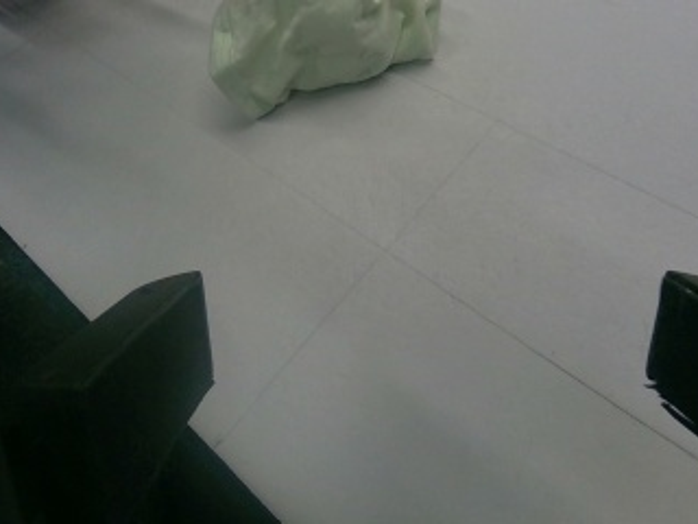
The spot at (70, 60) is less than 50 cm from camera, true?
=> yes
Distance of the spot at (352, 197) from the lens? Round it. Reply in plain English.
=> The distance between the lens and the spot at (352, 197) is 24 cm.
Distance from the spot at (559, 481) to the spot at (483, 228)? Round it. Reply in plain English.
=> The distance from the spot at (483, 228) to the spot at (559, 481) is 11 cm.
